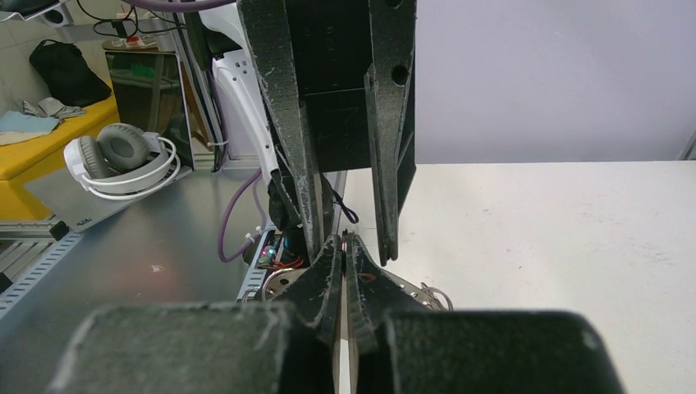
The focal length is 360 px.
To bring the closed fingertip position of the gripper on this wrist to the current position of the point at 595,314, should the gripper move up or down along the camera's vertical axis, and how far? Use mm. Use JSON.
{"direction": "down", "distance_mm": 124}

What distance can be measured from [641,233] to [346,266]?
62.9 cm

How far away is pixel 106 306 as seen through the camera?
0.505m

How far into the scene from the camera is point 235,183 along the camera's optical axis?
748 mm

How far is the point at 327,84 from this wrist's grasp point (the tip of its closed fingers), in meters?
0.081

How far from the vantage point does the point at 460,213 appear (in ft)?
2.012

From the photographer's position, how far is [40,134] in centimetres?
213.7

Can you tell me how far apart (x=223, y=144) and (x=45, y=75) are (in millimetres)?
2469

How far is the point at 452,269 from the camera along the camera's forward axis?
0.511 meters

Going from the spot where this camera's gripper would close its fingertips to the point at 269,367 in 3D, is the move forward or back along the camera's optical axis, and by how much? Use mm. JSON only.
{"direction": "back", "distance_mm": 119}

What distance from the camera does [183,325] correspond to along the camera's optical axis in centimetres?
3.2

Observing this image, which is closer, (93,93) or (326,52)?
(326,52)

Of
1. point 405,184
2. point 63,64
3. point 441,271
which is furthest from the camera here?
point 63,64

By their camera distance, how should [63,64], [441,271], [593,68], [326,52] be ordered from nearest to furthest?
[326,52], [441,271], [593,68], [63,64]

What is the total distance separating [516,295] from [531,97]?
0.432m

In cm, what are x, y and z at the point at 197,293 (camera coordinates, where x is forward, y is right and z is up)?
(51.2, -21.9, -13.5)

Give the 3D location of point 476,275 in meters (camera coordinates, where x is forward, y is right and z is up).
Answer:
(0.499, 0.181, -0.106)

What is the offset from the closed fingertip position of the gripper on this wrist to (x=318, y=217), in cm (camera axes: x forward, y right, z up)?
(0.5, -1.2, 1.0)

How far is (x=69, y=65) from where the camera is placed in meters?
2.383

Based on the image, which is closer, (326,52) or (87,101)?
(326,52)

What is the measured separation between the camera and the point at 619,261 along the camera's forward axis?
50.0cm

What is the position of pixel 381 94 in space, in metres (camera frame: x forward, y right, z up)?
(0.158, 0.015, 0.047)

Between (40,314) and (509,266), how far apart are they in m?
0.674

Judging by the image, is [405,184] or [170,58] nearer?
[405,184]

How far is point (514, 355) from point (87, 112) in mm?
2995

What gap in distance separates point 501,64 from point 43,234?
0.906 meters

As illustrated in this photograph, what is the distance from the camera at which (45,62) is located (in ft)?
7.684
